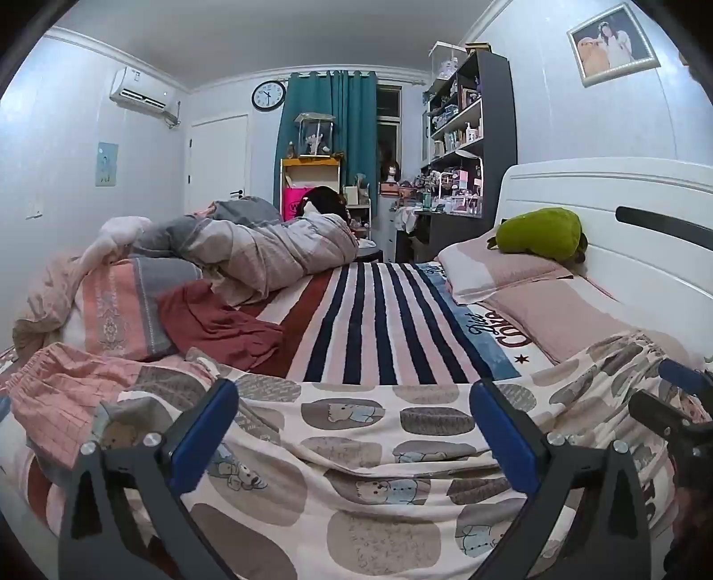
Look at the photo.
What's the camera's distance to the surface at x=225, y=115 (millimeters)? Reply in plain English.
I'd say 2529 millimeters.
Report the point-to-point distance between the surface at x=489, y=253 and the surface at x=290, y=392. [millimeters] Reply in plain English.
That's roughly 960 millimeters.
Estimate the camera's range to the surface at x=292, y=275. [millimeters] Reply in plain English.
I'd estimate 935 millimeters.
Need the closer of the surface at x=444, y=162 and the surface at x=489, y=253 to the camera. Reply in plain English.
That would be the surface at x=489, y=253.
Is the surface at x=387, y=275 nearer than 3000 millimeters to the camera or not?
yep
